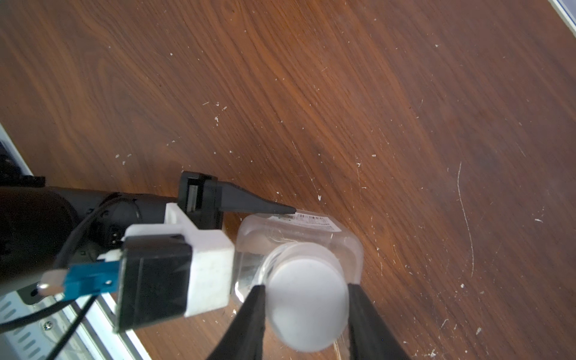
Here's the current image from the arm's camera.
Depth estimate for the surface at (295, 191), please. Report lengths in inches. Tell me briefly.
The estimated depth of the surface at (295, 191) from the camera is 10.4in.
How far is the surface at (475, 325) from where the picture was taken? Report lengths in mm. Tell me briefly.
The camera sees the surface at (475, 325) at a depth of 267mm.
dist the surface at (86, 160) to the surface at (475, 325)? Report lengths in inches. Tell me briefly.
The straight-line distance between the surface at (86, 160) and the surface at (475, 325) is 21.4in.
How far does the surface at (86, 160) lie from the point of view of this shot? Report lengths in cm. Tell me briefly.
From the lens, the surface at (86, 160) is about 25.8cm away.
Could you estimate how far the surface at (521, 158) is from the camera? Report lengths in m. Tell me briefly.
Measured from the camera, the surface at (521, 158) is 0.284m away.
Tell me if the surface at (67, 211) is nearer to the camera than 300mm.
yep
